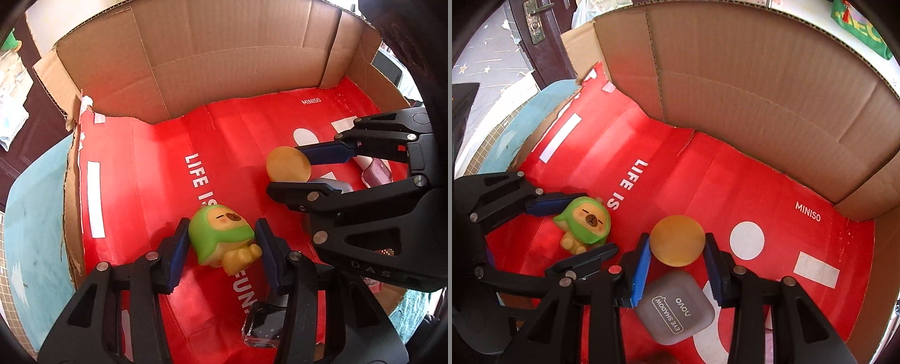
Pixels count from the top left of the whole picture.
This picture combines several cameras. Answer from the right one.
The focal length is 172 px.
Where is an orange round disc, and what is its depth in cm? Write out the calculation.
Pixel: (677, 240)
Opposite edges: (649, 240), (705, 240)
Span in pixels = 705 − 649 = 56 px
Physical span ≈ 3.7 cm
Depth = focal length × physical span / span in pixels = 172 × 3.7 / 56 = 11.4 cm
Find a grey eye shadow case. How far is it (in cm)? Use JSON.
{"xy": [676, 308], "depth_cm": 9.2}
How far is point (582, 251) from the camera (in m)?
0.104
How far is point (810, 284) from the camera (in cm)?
10.5
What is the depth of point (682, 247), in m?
0.108
